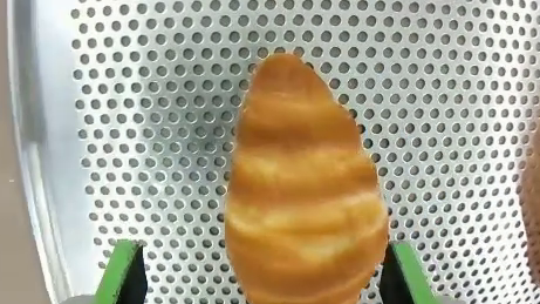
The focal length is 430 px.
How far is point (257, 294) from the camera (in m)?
0.17
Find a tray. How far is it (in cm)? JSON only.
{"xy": [453, 22], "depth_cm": 18.3}
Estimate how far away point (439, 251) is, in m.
0.21
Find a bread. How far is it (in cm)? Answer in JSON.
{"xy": [305, 207], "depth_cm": 15.2}
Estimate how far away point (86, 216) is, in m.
0.20
